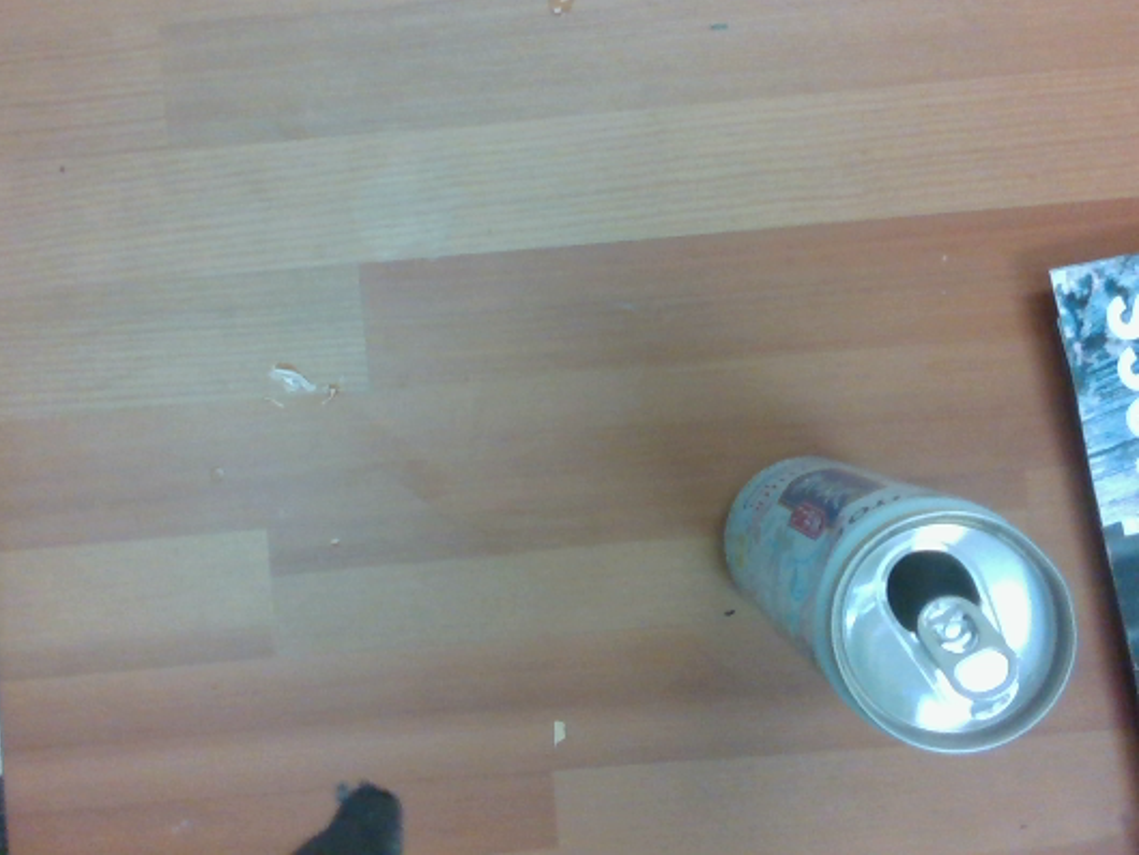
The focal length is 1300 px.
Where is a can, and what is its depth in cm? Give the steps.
Location: (903, 604)
Opposite edges: (829, 679), (975, 504)
Size in the image = sqrt((975 - 829)^2 + (679 - 504)^2) = 228 px
Actual size ≈ 5.0 cm
Depth = focal length * actual size / size in the image = 1300 * 5.0 / 228 = 28.5 cm
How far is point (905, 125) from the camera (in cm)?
43.5
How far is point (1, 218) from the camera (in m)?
0.438
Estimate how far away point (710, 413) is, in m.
0.433
